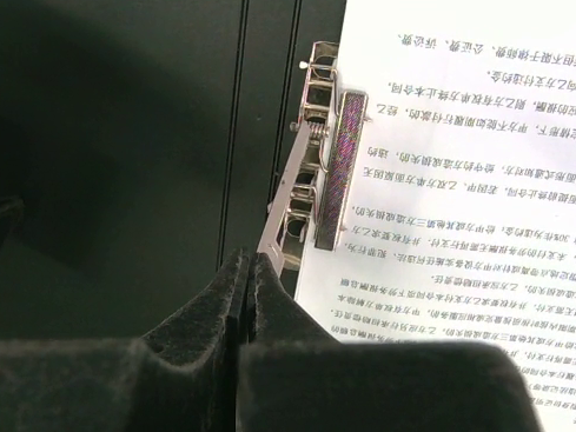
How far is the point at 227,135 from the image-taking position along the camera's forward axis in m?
0.189

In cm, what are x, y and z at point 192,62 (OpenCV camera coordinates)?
(-3.8, -6.0, 17.9)

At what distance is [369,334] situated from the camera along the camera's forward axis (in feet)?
0.730

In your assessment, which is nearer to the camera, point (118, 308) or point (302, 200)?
point (302, 200)

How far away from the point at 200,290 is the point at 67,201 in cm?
7.3

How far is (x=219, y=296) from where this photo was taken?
10.3 cm

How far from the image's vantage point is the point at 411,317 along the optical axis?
8.57 inches

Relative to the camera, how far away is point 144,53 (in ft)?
0.585

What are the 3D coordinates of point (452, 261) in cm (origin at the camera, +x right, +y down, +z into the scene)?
(7.2, 2.0, 20.5)

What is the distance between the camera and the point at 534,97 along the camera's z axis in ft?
0.576

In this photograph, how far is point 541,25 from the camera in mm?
165

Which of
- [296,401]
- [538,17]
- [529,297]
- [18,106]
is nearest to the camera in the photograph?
[296,401]

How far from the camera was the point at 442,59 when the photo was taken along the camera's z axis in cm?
17.1

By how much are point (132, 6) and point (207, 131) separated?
0.055 metres

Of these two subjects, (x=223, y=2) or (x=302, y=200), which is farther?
(x=302, y=200)

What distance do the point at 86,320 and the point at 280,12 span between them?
0.572 feet

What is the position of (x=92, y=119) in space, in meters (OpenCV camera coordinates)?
(-0.082, -0.041, 0.190)

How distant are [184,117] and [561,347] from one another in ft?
0.669

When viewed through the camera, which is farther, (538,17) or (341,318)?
(341,318)

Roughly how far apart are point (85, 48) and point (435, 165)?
0.148 meters

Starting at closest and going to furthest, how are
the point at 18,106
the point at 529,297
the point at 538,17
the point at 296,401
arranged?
the point at 296,401, the point at 538,17, the point at 18,106, the point at 529,297

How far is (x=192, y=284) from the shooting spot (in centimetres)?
21.9

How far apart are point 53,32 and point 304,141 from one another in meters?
0.109
